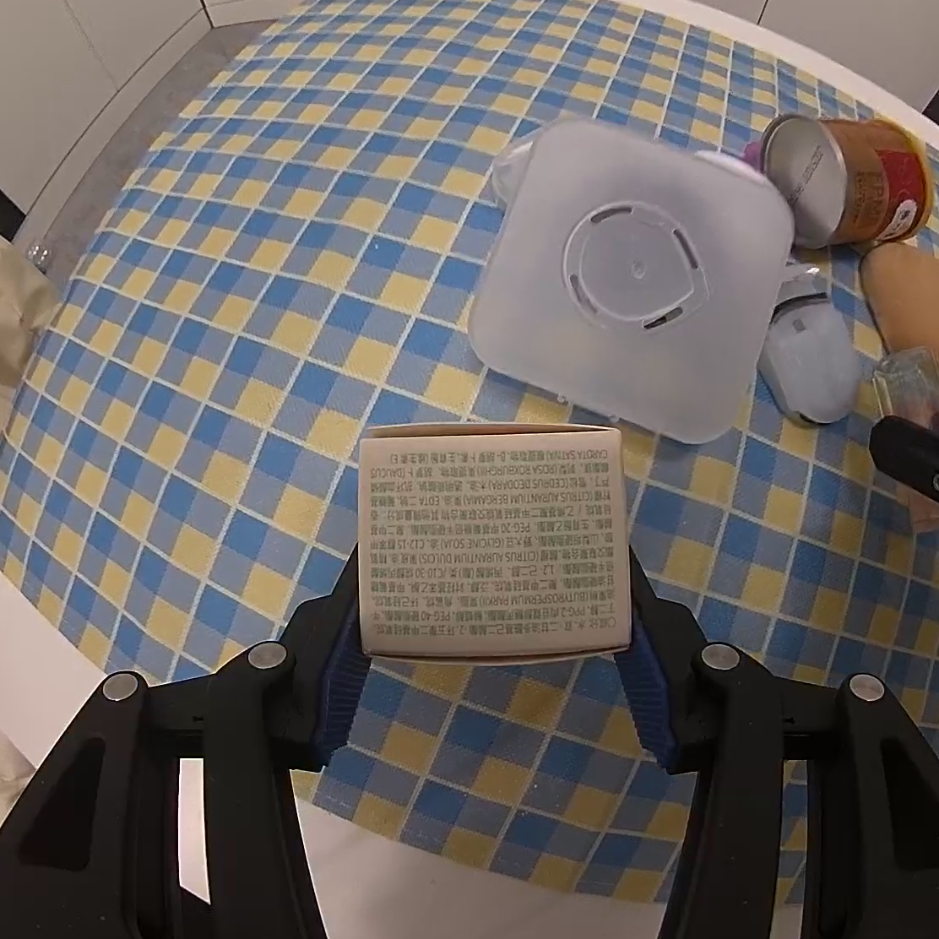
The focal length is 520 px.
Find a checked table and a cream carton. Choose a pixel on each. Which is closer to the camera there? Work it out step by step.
Checked table: pixel (325, 194), depth ≈ 18.3 cm
Cream carton: pixel (494, 540), depth ≈ 8.9 cm
Compare the depths: 8.9 < 18.3
Closer: cream carton
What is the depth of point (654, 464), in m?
0.152
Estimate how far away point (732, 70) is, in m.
0.213
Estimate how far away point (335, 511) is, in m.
0.148
